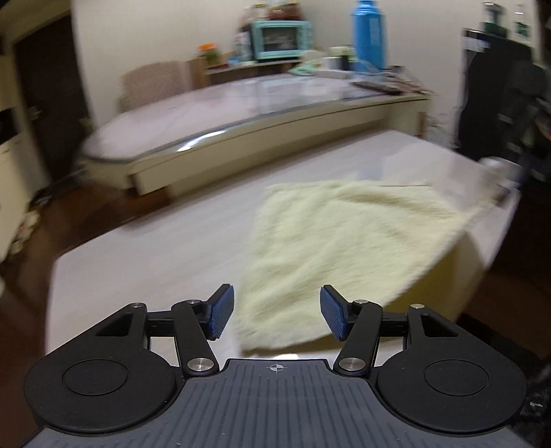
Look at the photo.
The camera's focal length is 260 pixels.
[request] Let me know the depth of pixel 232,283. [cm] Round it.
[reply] 26 cm
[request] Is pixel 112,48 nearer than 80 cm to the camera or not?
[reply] no
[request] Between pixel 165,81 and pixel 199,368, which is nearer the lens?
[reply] pixel 199,368
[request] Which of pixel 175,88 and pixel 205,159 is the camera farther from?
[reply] pixel 175,88
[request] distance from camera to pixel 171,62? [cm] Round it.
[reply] 132 cm
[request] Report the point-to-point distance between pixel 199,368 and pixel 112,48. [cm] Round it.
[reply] 193 cm
